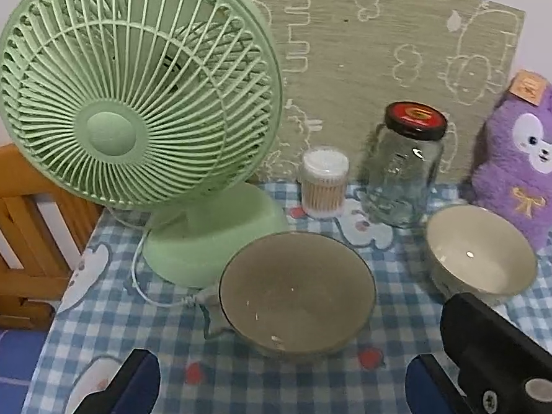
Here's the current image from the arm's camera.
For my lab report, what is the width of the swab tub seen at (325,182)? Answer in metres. 0.058 metres
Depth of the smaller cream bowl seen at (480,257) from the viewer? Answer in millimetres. 379 millimetres
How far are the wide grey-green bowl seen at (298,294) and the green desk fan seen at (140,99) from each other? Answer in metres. 0.220 metres
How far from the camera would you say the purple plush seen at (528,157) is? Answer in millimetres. 375 millimetres
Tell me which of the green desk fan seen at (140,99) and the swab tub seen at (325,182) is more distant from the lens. the swab tub
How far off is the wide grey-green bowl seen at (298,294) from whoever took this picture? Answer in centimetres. 34.9 centimetres
